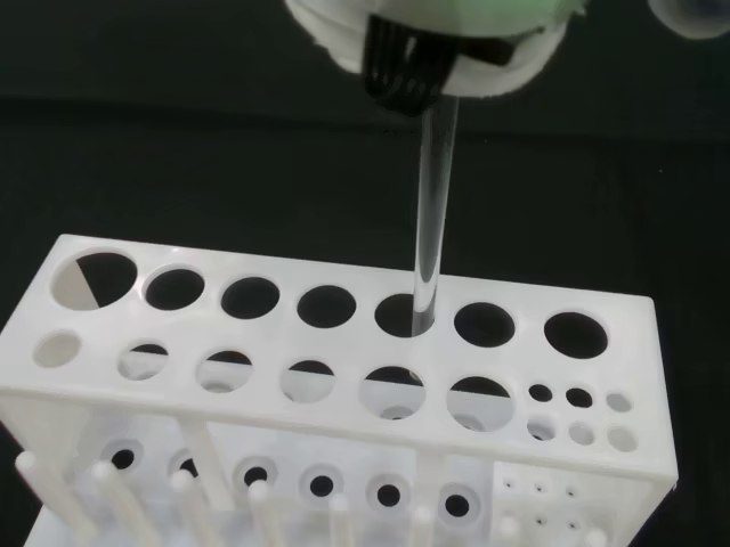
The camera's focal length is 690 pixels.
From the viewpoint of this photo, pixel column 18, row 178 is 0.42 meters away.
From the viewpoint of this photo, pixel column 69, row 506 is 0.26 meters away.
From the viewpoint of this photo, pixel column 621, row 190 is 0.42 meters away.
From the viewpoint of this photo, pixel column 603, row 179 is 0.42 meters away.
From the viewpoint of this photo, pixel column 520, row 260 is 0.38 meters away.
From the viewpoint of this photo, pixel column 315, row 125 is 0.46 meters away.
